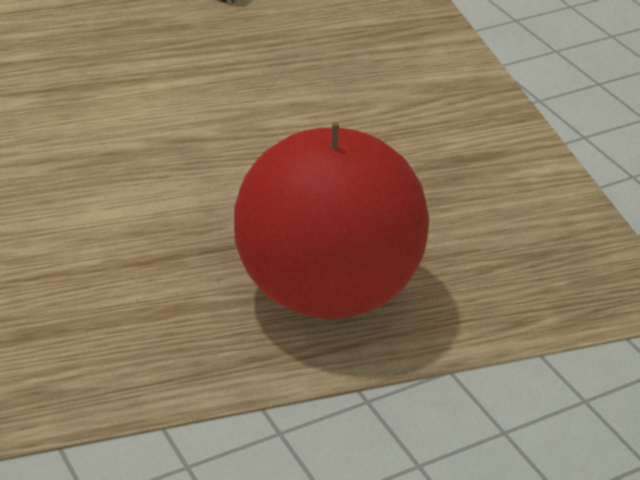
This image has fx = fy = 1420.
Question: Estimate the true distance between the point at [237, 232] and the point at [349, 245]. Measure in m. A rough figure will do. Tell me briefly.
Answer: Just about 0.05 m.

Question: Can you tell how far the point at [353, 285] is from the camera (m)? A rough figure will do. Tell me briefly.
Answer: It's 0.50 m away.

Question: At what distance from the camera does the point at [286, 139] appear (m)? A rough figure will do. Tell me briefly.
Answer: The depth is 0.53 m.

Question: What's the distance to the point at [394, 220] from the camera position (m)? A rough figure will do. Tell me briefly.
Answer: Depth: 0.50 m.

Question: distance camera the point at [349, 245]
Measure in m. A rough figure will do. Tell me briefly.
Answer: I'd say 0.50 m.

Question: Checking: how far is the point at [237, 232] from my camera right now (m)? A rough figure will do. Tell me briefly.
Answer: Roughly 0.52 m.

